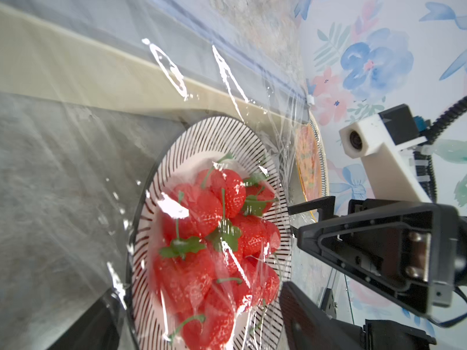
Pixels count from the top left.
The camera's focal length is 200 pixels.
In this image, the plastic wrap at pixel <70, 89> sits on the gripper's left.
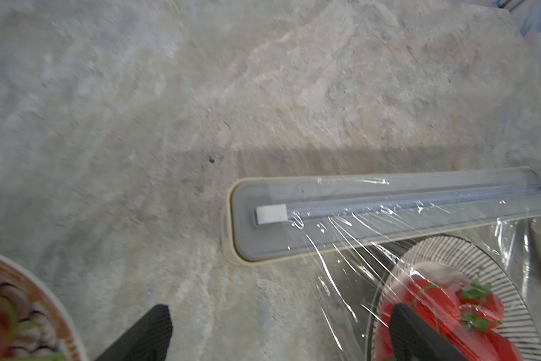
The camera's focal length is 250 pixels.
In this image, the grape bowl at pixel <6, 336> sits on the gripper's left.
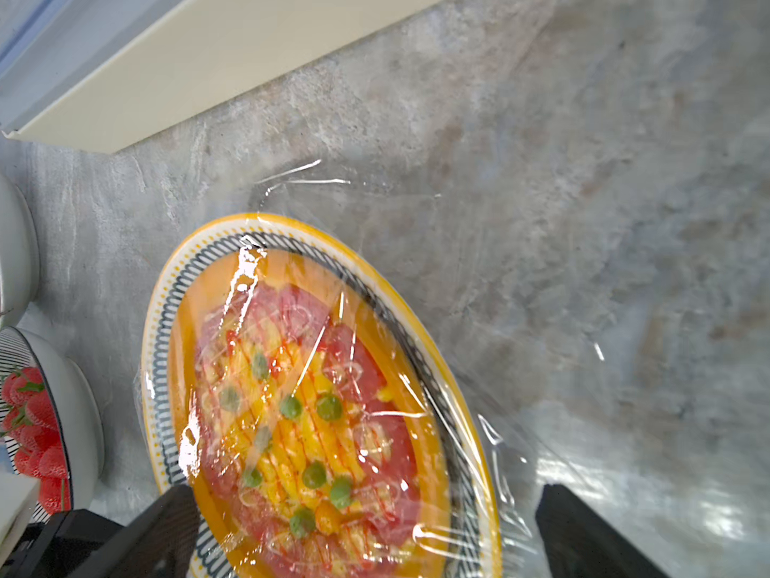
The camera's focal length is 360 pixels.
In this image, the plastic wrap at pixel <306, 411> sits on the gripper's left.
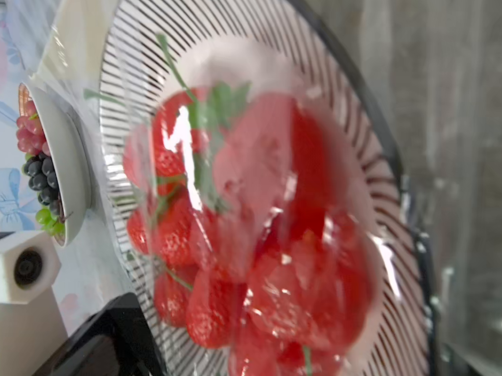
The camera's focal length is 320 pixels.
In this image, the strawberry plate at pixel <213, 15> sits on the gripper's left.
